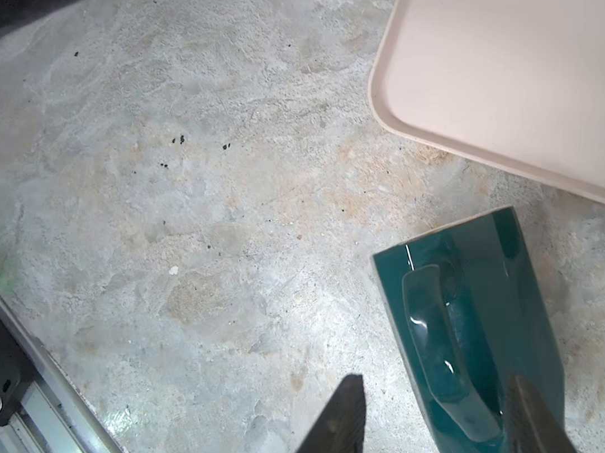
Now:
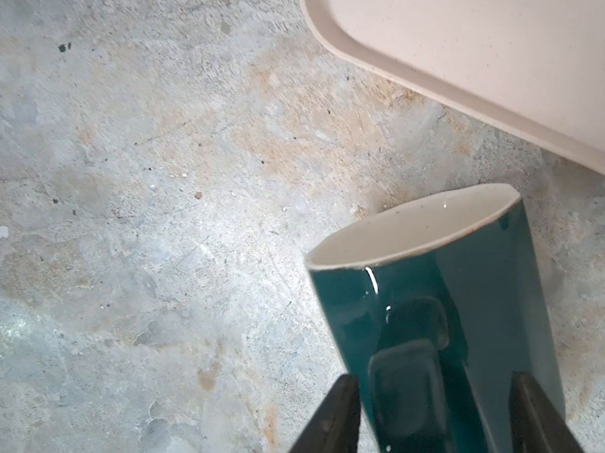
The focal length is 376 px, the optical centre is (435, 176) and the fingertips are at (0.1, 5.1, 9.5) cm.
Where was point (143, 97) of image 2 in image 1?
[269, 173]
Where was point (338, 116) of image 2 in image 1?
[393, 175]
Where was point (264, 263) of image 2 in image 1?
[341, 285]
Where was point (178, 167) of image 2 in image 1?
[288, 218]
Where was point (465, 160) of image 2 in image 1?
[484, 198]
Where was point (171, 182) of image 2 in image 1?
[282, 229]
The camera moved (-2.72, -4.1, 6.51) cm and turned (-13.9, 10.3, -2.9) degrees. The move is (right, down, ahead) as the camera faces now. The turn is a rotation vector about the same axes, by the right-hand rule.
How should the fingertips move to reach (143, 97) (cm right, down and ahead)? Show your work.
In image 1: (269, 173)
Lens distortion: small, but non-square pixels can throw off triangulation
Depth ≈ 20.4 cm
Right of the camera ≈ -15.8 cm
Down from the camera ≈ -4.0 cm
Offset = (right, down, depth) − fingertips = (-15.8, -4.0, 20.4) − (0.1, 5.1, 9.5) = (-15.9, -9.1, 10.9) cm
Would closing now pinch that exact spot? no
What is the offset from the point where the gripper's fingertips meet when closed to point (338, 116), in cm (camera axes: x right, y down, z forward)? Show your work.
In image 1: (393, 175)
Lens distortion: small, but non-square pixels can throw off triangulation
Depth ≈ 19.7 cm
Right of the camera ≈ -5.1 cm
Down from the camera ≈ -2.9 cm
Offset = (right, down, depth) − fingertips = (-5.1, -2.9, 19.7) − (0.1, 5.1, 9.5) = (-5.2, -8.0, 10.2) cm
Would closing now pinch that exact spot? no
